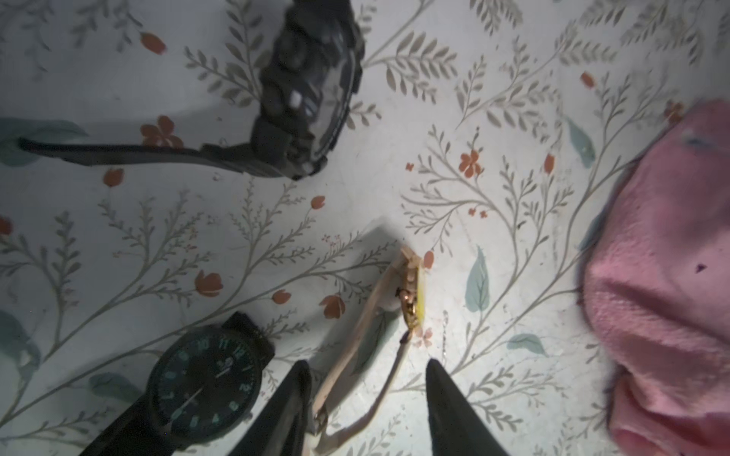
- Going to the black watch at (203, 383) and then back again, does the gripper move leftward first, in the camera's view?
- yes
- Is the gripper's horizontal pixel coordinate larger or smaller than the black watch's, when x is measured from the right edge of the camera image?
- smaller
